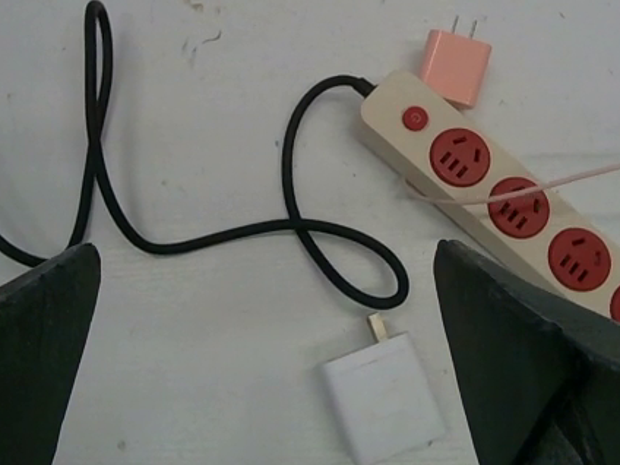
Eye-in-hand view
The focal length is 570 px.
- Turning the photo 90 degrees so its left edge becomes the bottom, would the white plug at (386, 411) be below or above the gripper?
= above
- Cropping away the lower part of the picture bit by bit, which of the white plug or the socket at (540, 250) is the last to remain?
= the socket
- For someone standing across from the camera and looking straight back at it, is the socket to the right or left of the white plug?
= left
- Trimming the image upward from its lower edge, which of the white plug or the socket is the first to be trimmed off?
= the white plug
